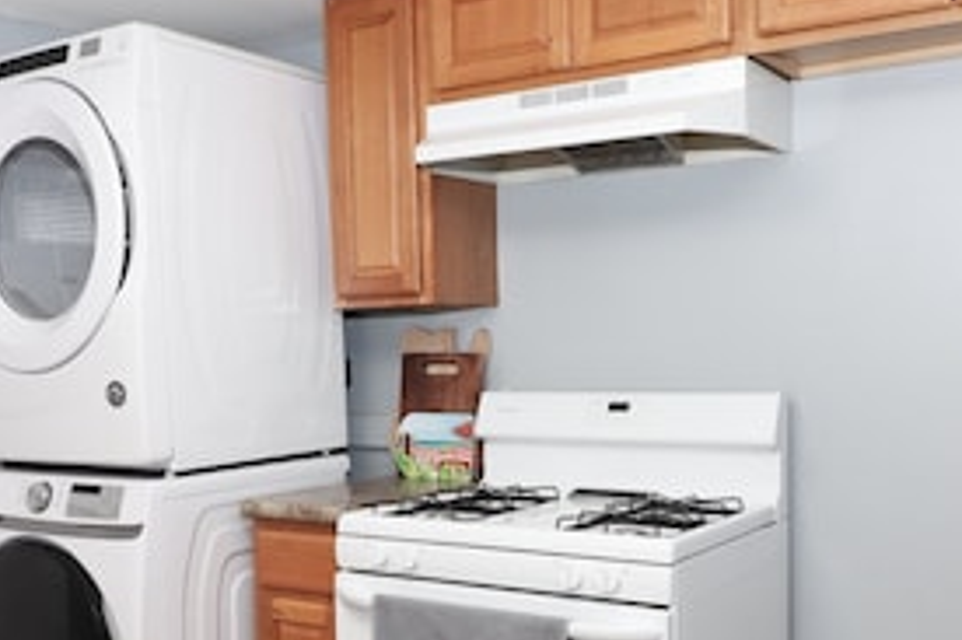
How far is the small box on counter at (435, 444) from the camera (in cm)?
318.9
